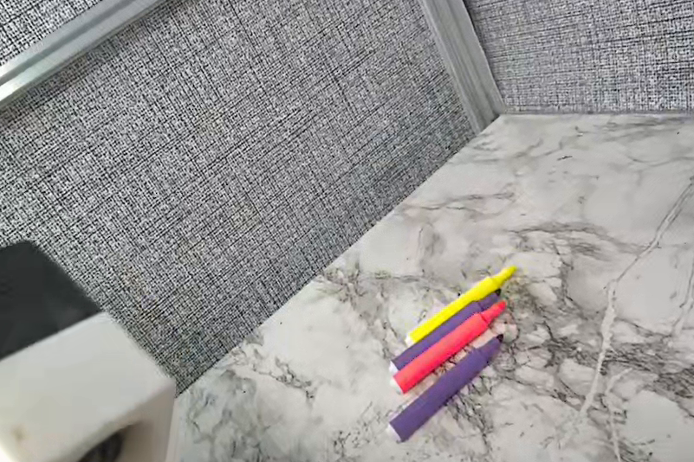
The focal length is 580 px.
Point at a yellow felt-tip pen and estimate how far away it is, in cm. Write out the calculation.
Position in the image: (486, 288)
Edge pixels: (406, 337), (516, 268)
Apparent size = √((516 - 406)² + (337 - 268)²) = 130 px
True size ≈ 12.0 cm
Depth = focal length × true size / apparent size = 580 × 12.0 / 130 = 53.5 cm
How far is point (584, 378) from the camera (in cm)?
41.7
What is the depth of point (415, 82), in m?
0.86
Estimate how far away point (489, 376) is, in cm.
46.6
